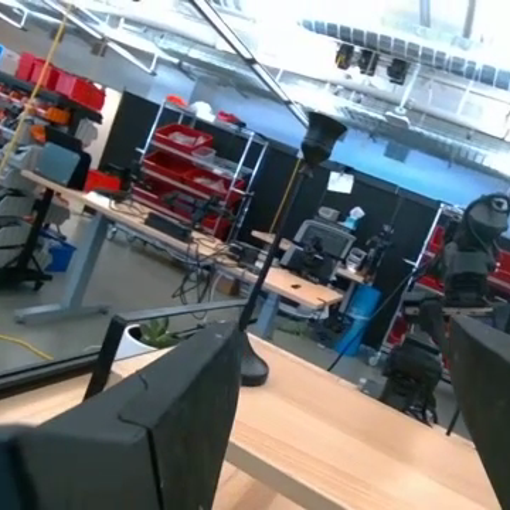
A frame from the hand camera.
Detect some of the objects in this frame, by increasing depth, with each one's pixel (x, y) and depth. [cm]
potted green plant: [138, 339]; 31.9 cm
wooden standing desk: [281, 282]; 246.4 cm
red storage bin: [82, 91]; 257.6 cm
red storage bin: [27, 61]; 262.0 cm
blue plastic bin: [63, 252]; 326.9 cm
metal shelving rack: [242, 177]; 481.2 cm
red storage bin: [196, 179]; 485.1 cm
red storage bin: [160, 136]; 485.1 cm
red storage bin: [170, 166]; 488.0 cm

